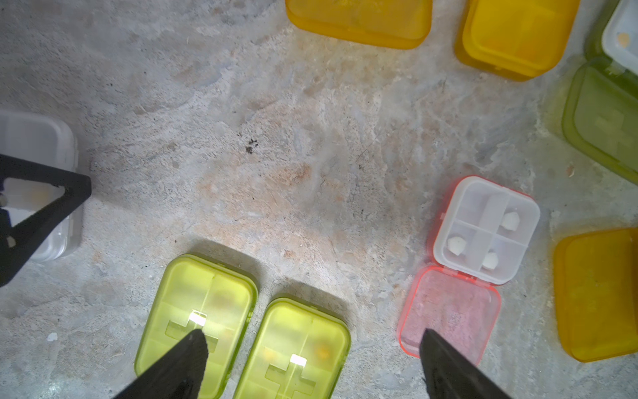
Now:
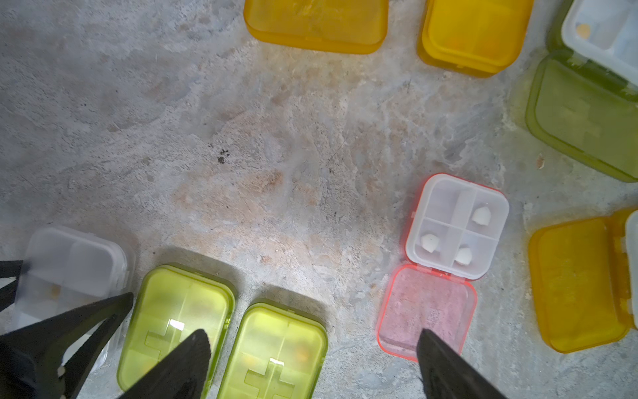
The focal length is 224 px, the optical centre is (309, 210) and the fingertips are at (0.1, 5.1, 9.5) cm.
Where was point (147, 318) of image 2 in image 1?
[168, 308]
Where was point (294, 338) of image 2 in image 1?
[316, 335]
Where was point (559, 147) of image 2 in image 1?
[594, 156]
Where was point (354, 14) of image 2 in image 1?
[394, 7]
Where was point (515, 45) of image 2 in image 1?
[557, 49]
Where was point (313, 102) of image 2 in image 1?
[346, 96]
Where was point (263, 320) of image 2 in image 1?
[286, 315]
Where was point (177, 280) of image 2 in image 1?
[200, 270]
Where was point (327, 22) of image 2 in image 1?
[367, 14]
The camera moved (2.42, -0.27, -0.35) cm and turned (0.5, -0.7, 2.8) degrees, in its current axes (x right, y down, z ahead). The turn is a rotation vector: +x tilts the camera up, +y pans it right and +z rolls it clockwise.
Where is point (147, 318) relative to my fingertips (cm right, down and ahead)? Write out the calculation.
In image 1: (168, 308)
Lens distortion: small
Corrected for the turn = (168, 308) rotated by (-0.5, 0.7, -2.8) degrees = (176, 316)
Parallax in x = 176 − 147 = 29 px
Pixels from centre = 176 − 309 = -133 px
Depth = (focal length × move right − pixels from centre × move ahead) ÷ parallax = (224 × 2.42 − (-133) × (-0.35)) ÷ 29 = (542.08 − 46.55) ÷ 29 = 495.53 ÷ 29 = 17.1 cm
Right of the camera ≈ -12.4 cm
Down from the camera ≈ 7.6 cm
Offset = (right, down, depth) − fingertips = (-12.4, 7.6, 17.1) − (0.1, 5.1, 9.5) = (-12.5, 2.5, 7.6) cm
Is that point where the fingertips would close? no
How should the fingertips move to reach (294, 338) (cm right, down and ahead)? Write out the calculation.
In image 1: (316, 335)
Lens distortion: small
Corrected for the turn = (316, 335) rotated by (-0.5, 0.7, -2.8) degrees = (325, 337)
Parallax in x = 325 − 294 = 31 px
Pixels from centre = 325 − 309 = 16 px
Depth = (focal length × move right − pixels from centre × move ahead) ÷ parallax = (224 × 2.42 − 16 × (-0.35)) ÷ 31 = (542.08 − (-5.6)) ÷ 31 = 547.68 ÷ 31 = 17.7 cm
Right of the camera ≈ -1.1 cm
Down from the camera ≈ 9.4 cm
Offset = (right, down, depth) − fingertips = (-1.1, 9.4, 17.7) − (0.1, 5.1, 9.5) = (-1.2, 4.3, 8.2) cm
Is that point where the fingertips would close? no
